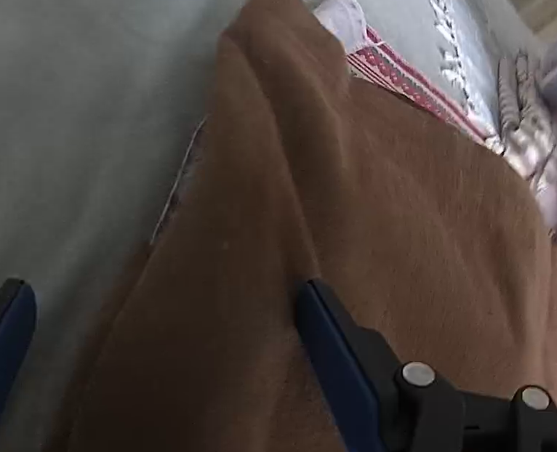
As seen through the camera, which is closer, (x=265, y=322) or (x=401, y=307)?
(x=265, y=322)

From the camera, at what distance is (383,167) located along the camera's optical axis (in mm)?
188

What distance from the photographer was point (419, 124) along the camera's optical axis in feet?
0.750

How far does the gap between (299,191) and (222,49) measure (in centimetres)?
6.8

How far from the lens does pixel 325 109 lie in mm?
171

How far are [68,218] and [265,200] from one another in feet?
0.219

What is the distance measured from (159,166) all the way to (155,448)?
0.108 m

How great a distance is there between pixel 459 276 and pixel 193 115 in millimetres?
141

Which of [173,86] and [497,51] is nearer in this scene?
[173,86]

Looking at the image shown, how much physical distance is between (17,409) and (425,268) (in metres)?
0.159

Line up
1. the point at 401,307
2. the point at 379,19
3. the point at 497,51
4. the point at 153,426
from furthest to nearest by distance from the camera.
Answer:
the point at 497,51, the point at 379,19, the point at 401,307, the point at 153,426

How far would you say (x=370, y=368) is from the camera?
0.292ft

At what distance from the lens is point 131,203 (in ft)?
0.508

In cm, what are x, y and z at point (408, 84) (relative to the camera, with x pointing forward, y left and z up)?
(34.2, -11.1, 11.1)

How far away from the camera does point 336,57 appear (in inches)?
8.20

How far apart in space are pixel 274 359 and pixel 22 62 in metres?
0.139

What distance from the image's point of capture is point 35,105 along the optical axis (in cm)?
13.8

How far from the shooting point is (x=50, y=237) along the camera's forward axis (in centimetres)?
13.1

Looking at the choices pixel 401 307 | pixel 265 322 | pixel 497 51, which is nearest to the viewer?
pixel 265 322

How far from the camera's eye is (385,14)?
1.241 feet

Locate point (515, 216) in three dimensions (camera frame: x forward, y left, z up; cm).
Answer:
(24.3, -14.7, 0.1)

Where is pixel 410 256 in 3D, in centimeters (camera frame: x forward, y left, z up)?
(17.6, -5.4, -1.3)

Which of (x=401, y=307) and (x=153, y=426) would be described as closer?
(x=153, y=426)
